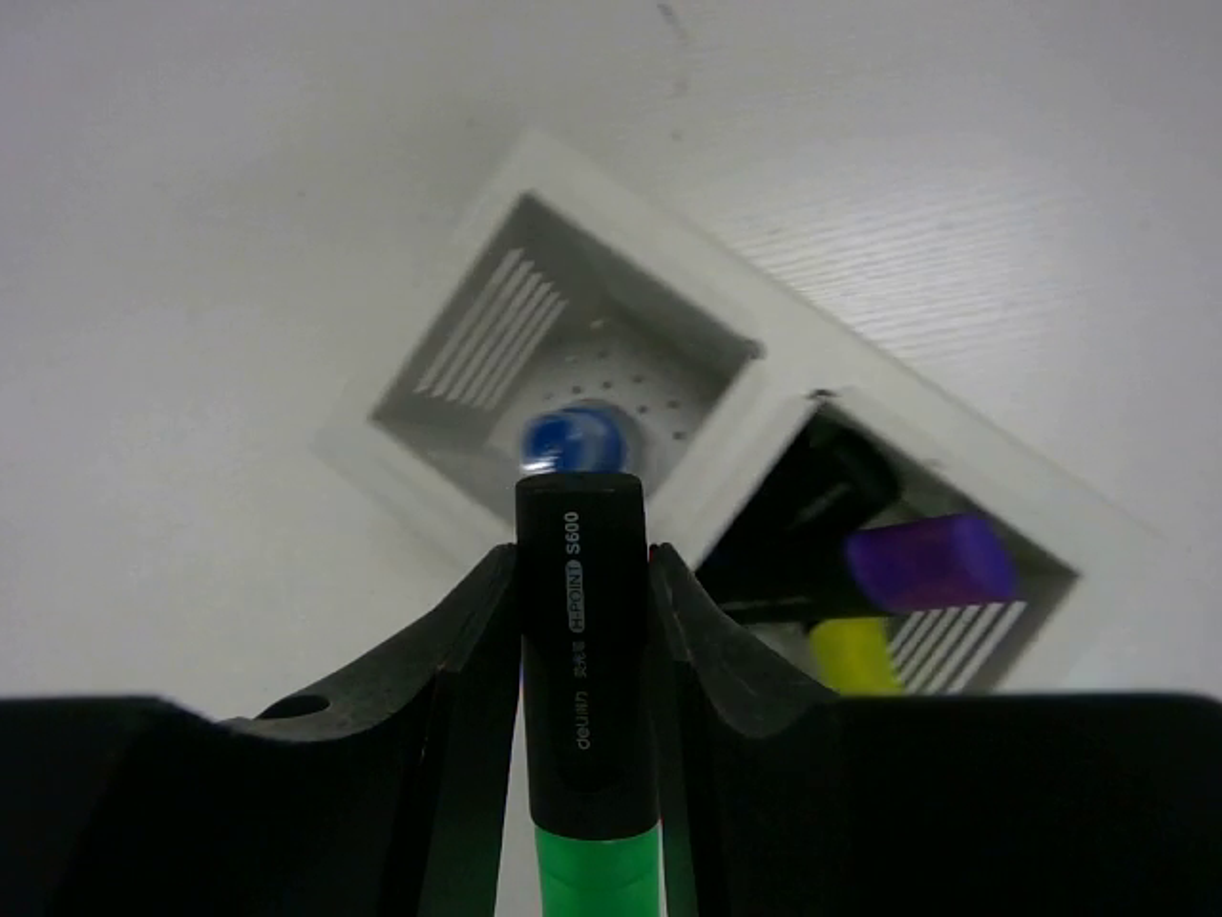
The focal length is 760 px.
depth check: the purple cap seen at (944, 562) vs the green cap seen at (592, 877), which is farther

the purple cap

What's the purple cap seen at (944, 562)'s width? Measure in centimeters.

2.2 centimeters

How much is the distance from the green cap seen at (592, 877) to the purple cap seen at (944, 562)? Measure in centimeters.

10.6 centimeters

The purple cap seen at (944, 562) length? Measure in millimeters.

36 millimeters

